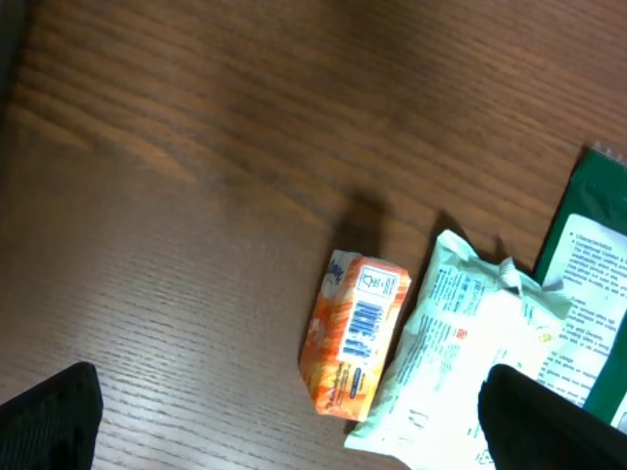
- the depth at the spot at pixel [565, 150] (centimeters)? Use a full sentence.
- In this image, the depth of the spot at pixel [565, 150] is roughly 27.7 cm.
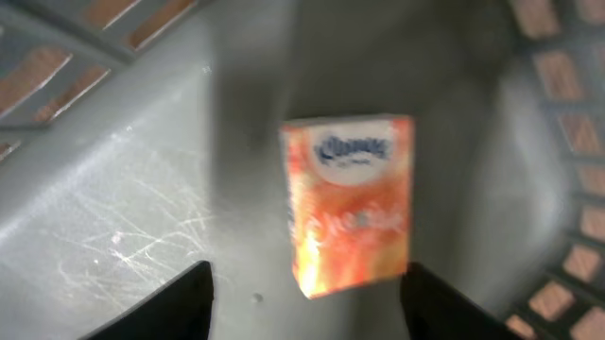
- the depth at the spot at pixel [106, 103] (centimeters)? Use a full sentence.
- In this image, the depth of the spot at pixel [106, 103] is roughly 11.7 cm.
